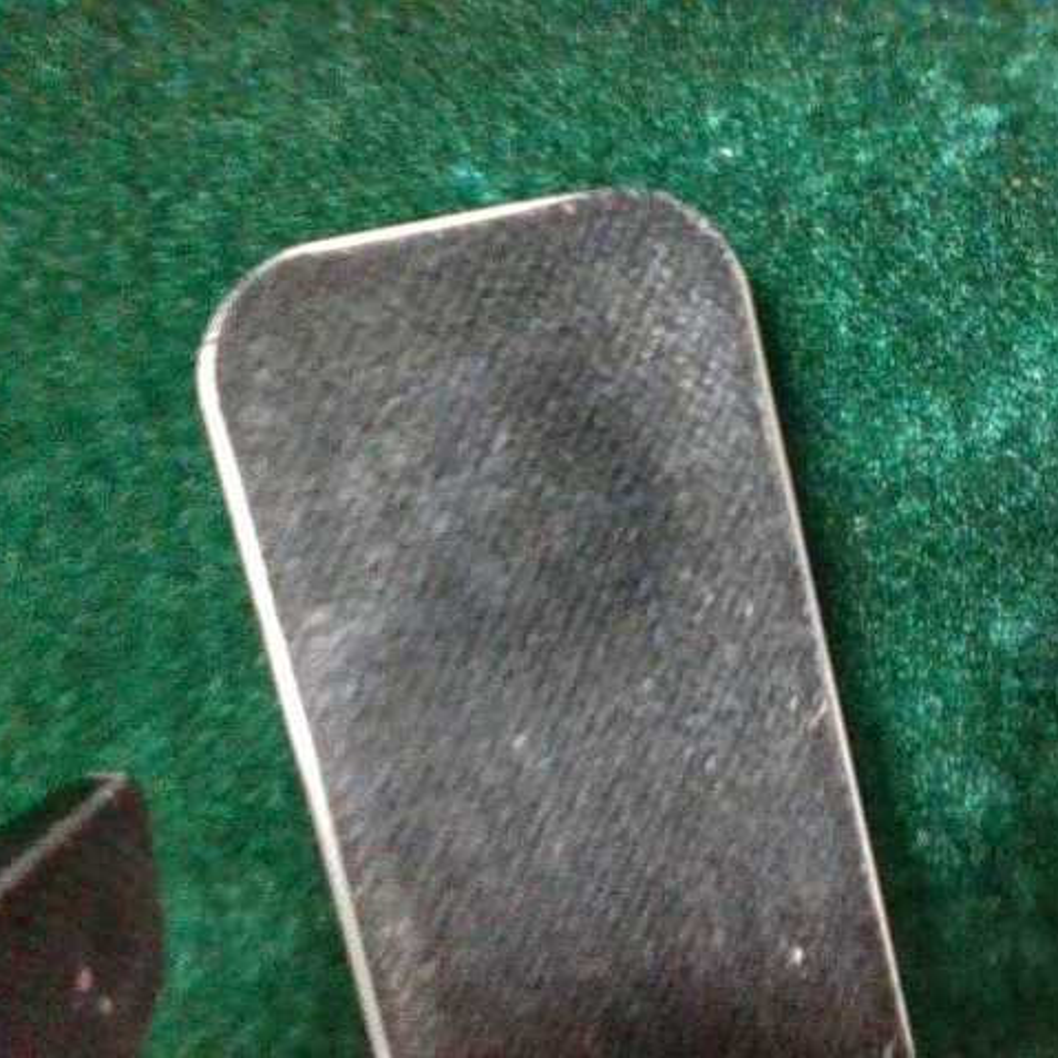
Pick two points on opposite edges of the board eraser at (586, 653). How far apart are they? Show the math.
Physical size ≈ 5.4 cm
Opposite edges: (287, 720), (813, 603)
Size in pixels = √((813 - 287)² + (720 - 603)²) = 539 px
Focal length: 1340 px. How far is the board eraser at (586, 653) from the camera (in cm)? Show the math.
Distance = focal length · physical size / size in pixels = 1340 · 5.4 / 539 = 13.4 cm
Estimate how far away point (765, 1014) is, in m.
0.139
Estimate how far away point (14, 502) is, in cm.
15.7
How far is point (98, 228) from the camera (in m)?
0.156
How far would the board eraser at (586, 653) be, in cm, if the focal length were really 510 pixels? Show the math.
Distance = focal length · physical size / size in pixels = 510 · 5.4 / 539 = 5.1 cm
